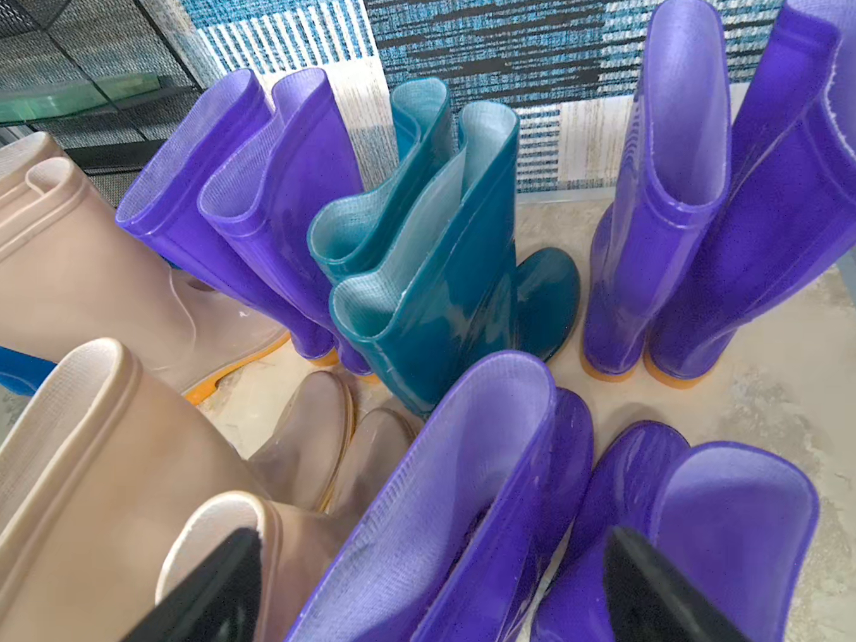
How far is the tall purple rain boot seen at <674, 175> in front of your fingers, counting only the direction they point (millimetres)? Looks like 167 mm.
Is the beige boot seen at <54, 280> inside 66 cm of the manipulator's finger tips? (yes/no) Yes.
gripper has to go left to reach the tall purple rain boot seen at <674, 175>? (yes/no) No.
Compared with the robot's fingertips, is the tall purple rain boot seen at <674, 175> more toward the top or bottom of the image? The tall purple rain boot seen at <674, 175> is closer to the top edge than the robot's fingertips.
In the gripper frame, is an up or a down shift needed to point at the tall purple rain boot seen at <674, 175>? The gripper should go up.
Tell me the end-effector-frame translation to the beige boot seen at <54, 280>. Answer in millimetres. Go 332 mm left, 52 mm down and 278 mm forward.
